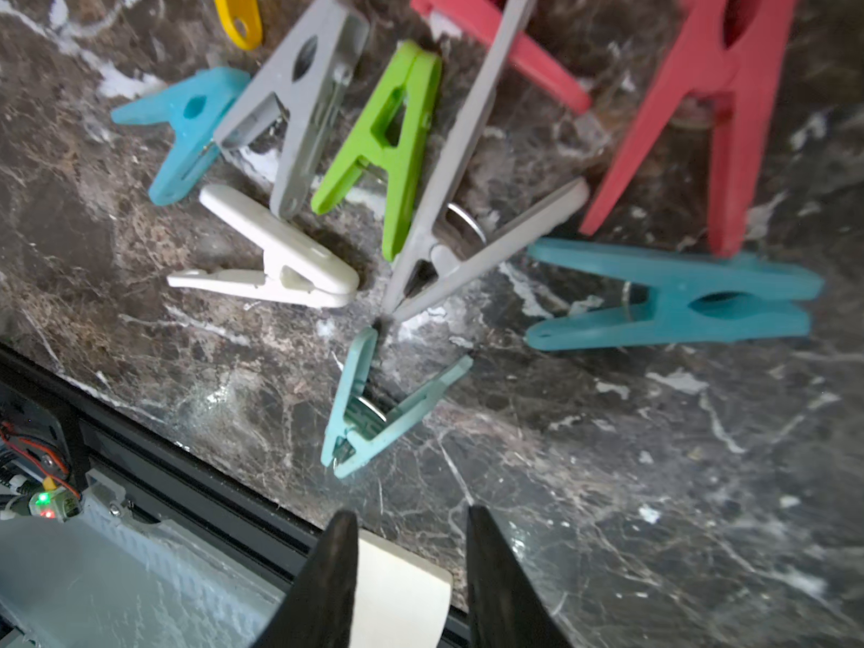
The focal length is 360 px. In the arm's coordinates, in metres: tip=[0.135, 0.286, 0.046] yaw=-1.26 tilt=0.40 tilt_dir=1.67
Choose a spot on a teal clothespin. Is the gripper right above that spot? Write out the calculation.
Teal clothespin: at (363, 430)
Where the gripper would land: (455, 433)
Error right in the image ≈ -0.030 m
Error up in the image ≈ 0.000 m
Image right, in the arm's axes = (cos(yaw), sin(yaw)) = (cos(-1.26), sin(-1.26)) = (0.306, -0.952)
Image up, in the arm's axes = (-sin(yaw), cos(yaw)) = (0.952, 0.306)
Move = error right × image right + error up × image up = -0.030 × (0.306, -0.952) + 0.000 × (0.952, 0.306) = (-0.009, 0.029) m
New position = tip + move = (0.135, 0.286) + (-0.009, 0.029) = (0.126, 0.315) m
Length of the move = √((-0.009)² + 0.029²) = 0.030 m
Lined up (within 0.02 m)? 0.030 ≥ 0.02, so no
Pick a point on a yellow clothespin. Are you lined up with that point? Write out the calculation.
Yellow clothespin: at (240, 33)
Where the gripper would land: (455, 433)
Error right in the image ≈ -0.064 m
Error up in the image ≈ 0.113 m
Image right, in the arm's axes = (cos(yaw), sin(yaw)) = (cos(-1.26), sin(-1.26)) = (0.306, -0.952)
Image up, in the arm's axes = (-sin(yaw), cos(yaw)) = (0.952, 0.306)
Move = error right × image right + error up × image up = -0.064 × (0.306, -0.952) + 0.113 × (0.952, 0.306) = (0.088, 0.096) m
New position = tip + move = (0.135, 0.286) + (0.088, 0.096) = (0.223, 0.382) m
Length of the move = √(0.088² + 0.096²) = 0.130 m
Lined up (within 0.02 m)? 0.130 ≥ 0.02, so no
